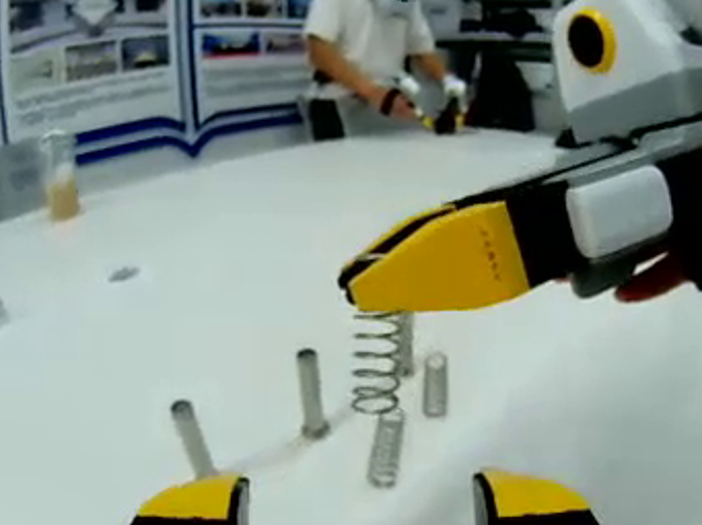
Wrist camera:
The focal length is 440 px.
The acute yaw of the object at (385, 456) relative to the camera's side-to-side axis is 80 degrees.
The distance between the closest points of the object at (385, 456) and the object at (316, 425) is 0.03m.
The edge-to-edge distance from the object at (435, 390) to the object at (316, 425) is 0.06m.
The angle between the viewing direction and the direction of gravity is 66 degrees.
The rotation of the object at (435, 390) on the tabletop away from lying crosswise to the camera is 81 degrees.
